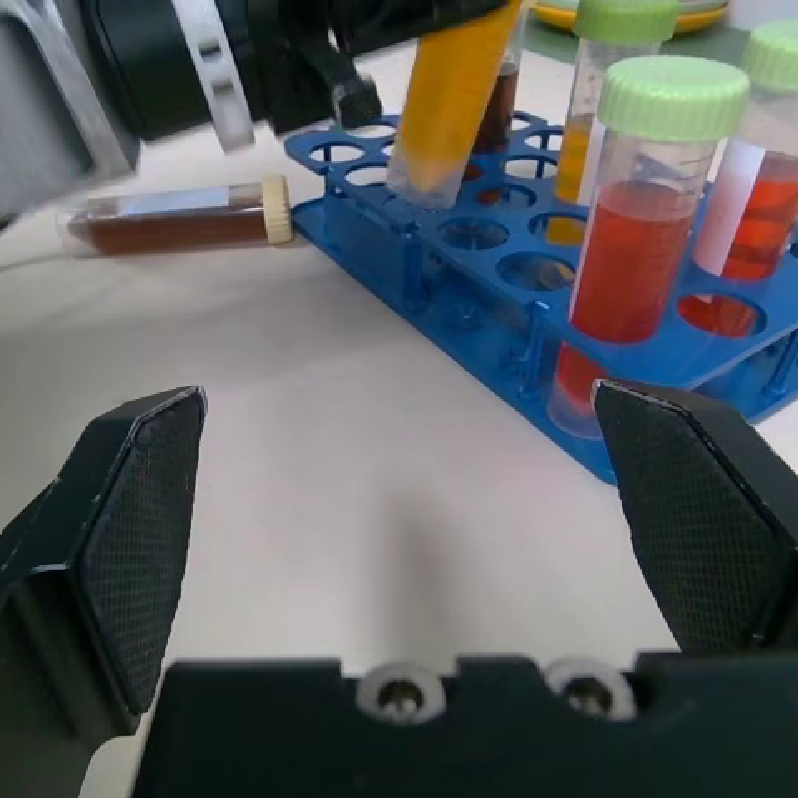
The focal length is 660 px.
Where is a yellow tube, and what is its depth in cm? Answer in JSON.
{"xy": [459, 59], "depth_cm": 18.9}
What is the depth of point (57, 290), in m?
0.308
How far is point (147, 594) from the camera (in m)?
0.075
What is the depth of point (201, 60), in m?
0.170
